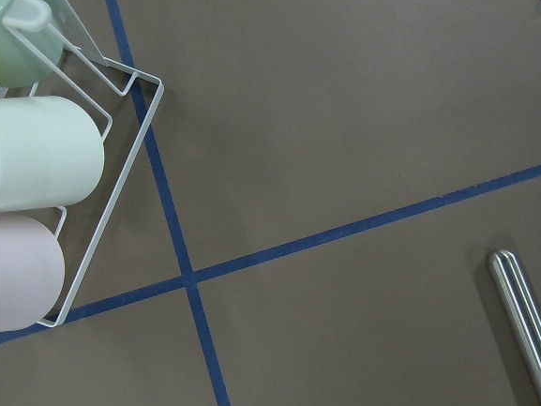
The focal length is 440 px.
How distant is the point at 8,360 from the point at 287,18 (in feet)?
1.27

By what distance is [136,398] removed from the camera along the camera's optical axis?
353 millimetres

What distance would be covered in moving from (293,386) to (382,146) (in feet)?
0.73

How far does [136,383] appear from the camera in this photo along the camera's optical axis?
0.35 meters

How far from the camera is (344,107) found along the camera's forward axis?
0.40 m

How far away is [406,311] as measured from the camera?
0.38 m

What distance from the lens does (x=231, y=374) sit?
1.182ft

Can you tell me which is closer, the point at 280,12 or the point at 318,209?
the point at 318,209

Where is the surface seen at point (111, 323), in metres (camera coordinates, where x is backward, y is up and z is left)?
(-0.362, -0.101, 0.133)

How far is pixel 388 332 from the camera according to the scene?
0.37 m

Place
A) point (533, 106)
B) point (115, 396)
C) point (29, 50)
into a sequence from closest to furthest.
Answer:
1. point (29, 50)
2. point (115, 396)
3. point (533, 106)

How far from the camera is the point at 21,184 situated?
23.7 centimetres

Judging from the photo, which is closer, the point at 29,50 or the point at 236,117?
the point at 29,50

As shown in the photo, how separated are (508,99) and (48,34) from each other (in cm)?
39.2

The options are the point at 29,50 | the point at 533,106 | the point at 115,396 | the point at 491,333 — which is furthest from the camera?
the point at 533,106

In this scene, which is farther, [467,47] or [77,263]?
[467,47]

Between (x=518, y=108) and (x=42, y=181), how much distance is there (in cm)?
40.4

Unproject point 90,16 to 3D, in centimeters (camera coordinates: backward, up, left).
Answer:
(-40.4, 17.3, 16.7)

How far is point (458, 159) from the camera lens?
1.312 ft

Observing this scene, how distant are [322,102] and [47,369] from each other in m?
0.33

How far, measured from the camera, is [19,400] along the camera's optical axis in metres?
0.35

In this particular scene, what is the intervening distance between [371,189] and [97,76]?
268mm

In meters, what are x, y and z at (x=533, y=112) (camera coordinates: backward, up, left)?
(-0.411, 0.084, -0.246)
